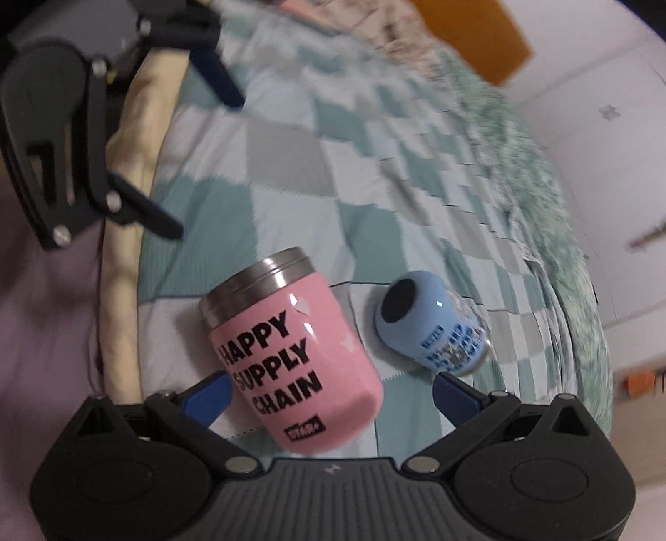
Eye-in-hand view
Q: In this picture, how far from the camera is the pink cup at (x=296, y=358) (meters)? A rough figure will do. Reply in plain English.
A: The pink cup at (x=296, y=358) sits 0.16 m from the camera.
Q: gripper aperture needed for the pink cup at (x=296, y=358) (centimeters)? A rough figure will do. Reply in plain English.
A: The span of the pink cup at (x=296, y=358) from edge to edge is 7 cm.
